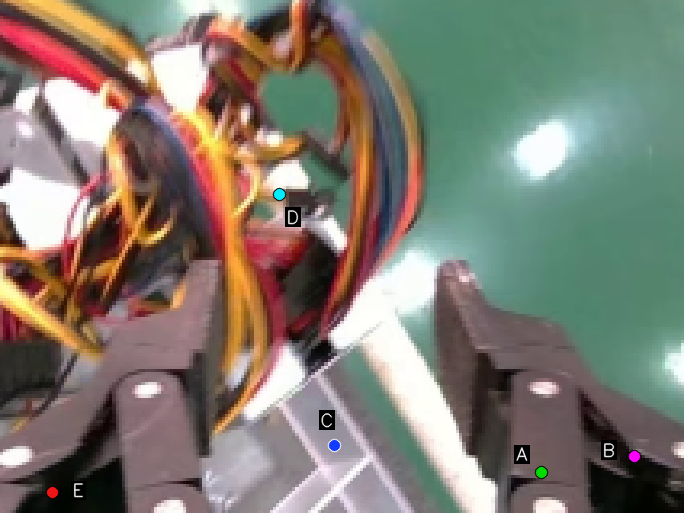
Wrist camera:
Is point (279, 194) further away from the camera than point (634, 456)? Yes
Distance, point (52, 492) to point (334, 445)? 358 mm
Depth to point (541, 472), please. 97 mm
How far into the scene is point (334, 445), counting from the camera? 443 mm
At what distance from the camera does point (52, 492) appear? 95 mm
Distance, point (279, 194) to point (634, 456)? 223 mm
